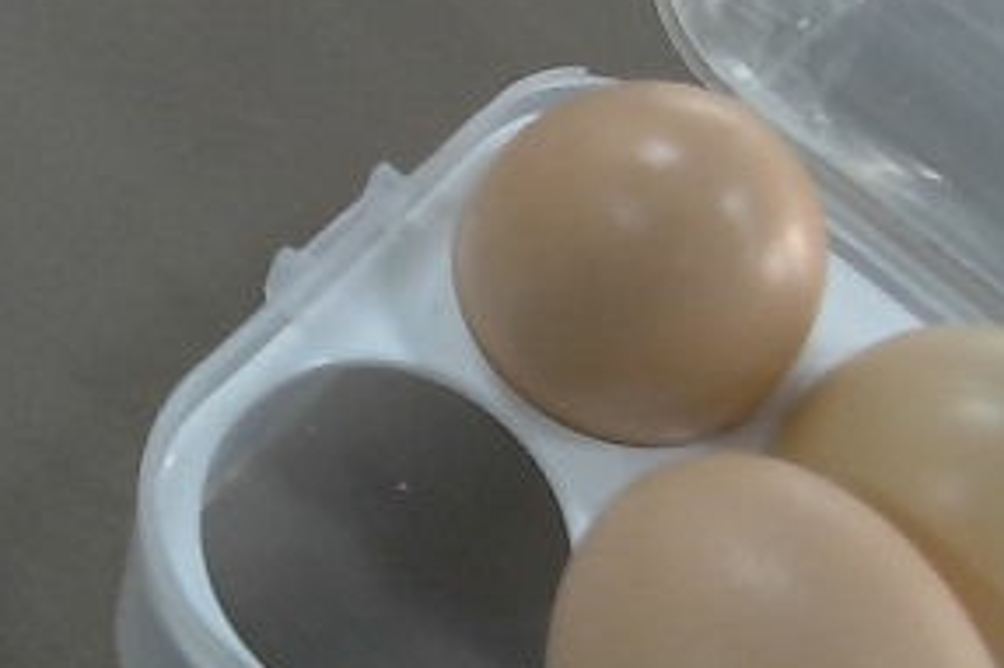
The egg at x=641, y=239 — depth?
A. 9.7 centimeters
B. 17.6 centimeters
B.
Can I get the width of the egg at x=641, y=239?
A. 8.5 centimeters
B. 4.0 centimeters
B.
